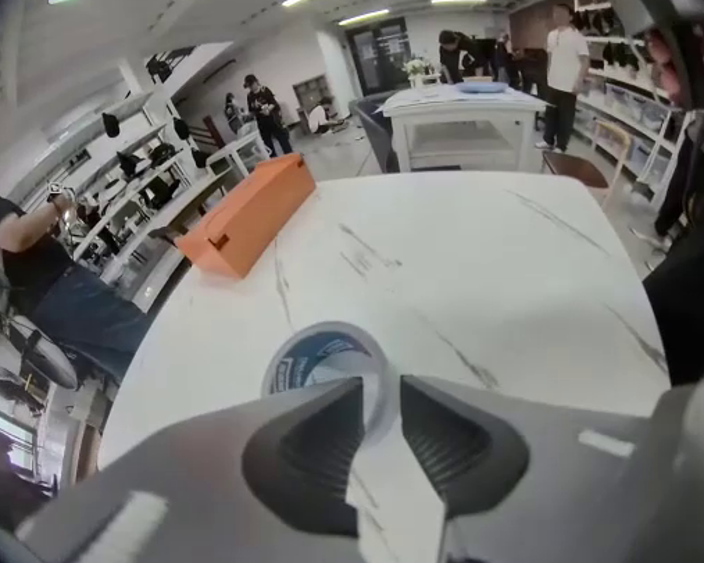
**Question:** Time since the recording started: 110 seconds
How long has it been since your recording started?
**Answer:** It has been 110 seconds since the recording started.

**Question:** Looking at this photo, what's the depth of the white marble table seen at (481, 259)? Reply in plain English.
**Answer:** Estimated at 19.5 cm.

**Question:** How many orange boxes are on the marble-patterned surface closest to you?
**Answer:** There is one orange box on it.

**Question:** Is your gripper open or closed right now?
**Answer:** Your gripper is slightly open, with a narrow gap between its two dark fingertips.

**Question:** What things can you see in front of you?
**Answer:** I can see a white marble-patterned table, a roll of tape, an orange box, shelves, a chair, another white table with flowers near it, and several people in the background.

